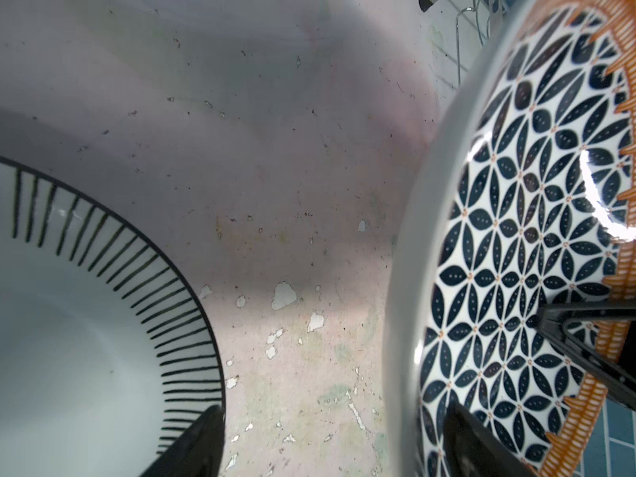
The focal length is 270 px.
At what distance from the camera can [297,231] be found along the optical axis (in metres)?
0.205

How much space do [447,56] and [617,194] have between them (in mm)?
293

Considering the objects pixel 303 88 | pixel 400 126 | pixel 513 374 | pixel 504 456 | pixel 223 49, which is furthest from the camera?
pixel 400 126

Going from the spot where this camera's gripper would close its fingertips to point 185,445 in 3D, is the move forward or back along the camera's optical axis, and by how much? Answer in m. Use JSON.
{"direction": "back", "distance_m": 0.020}

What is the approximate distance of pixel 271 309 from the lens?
0.616 ft

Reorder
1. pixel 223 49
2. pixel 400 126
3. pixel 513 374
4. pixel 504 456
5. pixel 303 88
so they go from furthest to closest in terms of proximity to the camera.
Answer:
1. pixel 400 126
2. pixel 303 88
3. pixel 223 49
4. pixel 513 374
5. pixel 504 456

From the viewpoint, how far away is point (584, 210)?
0.161 metres

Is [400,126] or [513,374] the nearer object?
[513,374]

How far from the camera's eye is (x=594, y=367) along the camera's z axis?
5.80 inches

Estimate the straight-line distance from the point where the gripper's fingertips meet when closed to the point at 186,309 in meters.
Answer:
0.079

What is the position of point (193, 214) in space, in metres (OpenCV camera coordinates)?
(-0.073, -0.013, 0.165)

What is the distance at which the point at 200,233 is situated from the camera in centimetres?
16.6

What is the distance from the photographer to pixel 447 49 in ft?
1.217

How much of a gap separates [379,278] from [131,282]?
0.193 m

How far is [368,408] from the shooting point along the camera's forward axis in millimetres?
232

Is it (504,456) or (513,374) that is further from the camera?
(513,374)

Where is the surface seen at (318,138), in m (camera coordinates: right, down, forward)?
(0.001, -0.075, 0.225)

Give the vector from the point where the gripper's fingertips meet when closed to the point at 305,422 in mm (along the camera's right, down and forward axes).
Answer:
(-15, 74, 103)

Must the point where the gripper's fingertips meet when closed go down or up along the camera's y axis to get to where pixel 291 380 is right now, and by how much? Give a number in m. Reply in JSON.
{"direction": "down", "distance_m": 0.041}

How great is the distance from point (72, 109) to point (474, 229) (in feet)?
0.651

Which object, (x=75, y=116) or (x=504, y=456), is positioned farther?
(x=75, y=116)

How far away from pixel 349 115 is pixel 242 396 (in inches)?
8.99

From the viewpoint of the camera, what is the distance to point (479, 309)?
130 mm

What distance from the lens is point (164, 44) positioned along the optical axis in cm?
16.6

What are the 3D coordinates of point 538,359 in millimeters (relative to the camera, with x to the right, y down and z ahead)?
(136, 70, 152)

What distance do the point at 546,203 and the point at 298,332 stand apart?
17.5 cm

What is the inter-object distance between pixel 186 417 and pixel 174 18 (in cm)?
20.8
